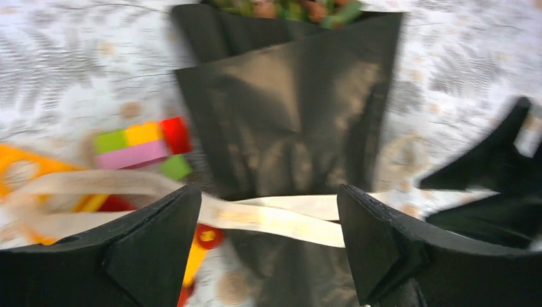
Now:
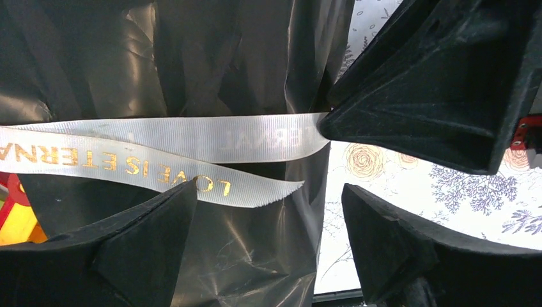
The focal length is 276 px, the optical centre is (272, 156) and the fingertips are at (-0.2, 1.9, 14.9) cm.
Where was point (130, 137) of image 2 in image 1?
[282, 206]
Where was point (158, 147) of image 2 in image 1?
[295, 211]
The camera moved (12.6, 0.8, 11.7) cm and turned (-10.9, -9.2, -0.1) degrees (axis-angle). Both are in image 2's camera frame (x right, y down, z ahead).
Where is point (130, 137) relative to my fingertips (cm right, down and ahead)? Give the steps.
Match in image 1: (282, 206)
Lens distortion: small
Without the rotation = (282, 206) rotated by (10.9, 9.2, 0.1) degrees = (327, 153)
Parallax in x = 327 - 130 = 197 px
Pixels from centre = 327 - 272 = 55 px
Depth = (focal length · move right - pixels from centre · move ahead) / parallax = (276 · 12.6 - 55 · 11.7) / 197 = (3477.6 - 643.5) / 197 = 2834.1 / 197 = 14.4 cm
Right of the camera = (x - centre x) · depth / focal length = (130 - 272) · 14.4 / 276 = -7.4 cm
Down from the camera = (y - centre y) · depth / focal length = (137 - 156) · 14.4 / 276 = -1.0 cm
From the fingertips = (right, down, depth) - fingertips = (-7.4, -1.0, 14.4) - (-0.2, 1.9, 14.9) = (-7.2, -2.9, -0.5) cm
Between the fingers? no
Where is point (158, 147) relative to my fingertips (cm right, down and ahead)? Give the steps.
Match in image 1: (295, 211)
Lens distortion: small
Without the rotation = (295, 211) rotated by (10.9, 9.2, 0.1) degrees = (340, 158)
Parallax in x = 340 - 158 = 182 px
Pixels from centre = 340 - 272 = 68 px
Depth = (focal length · move right - pixels from centre · move ahead) / parallax = (276 · 12.6 - 68 · 11.7) / 182 = (3477.6 - 795.6) / 182 = 2682 / 182 = 14.7 cm
Right of the camera = (x - centre x) · depth / focal length = (158 - 272) · 14.7 / 276 = -6.1 cm
Down from the camera = (y - centre y) · depth / focal length = (147 - 156) · 14.7 / 276 = -0.5 cm
From the fingertips = (right, down, depth) - fingertips = (-6.1, -0.5, 14.7) - (-0.2, 1.9, 14.9) = (-5.9, -2.4, -0.2) cm
Between the fingers? no
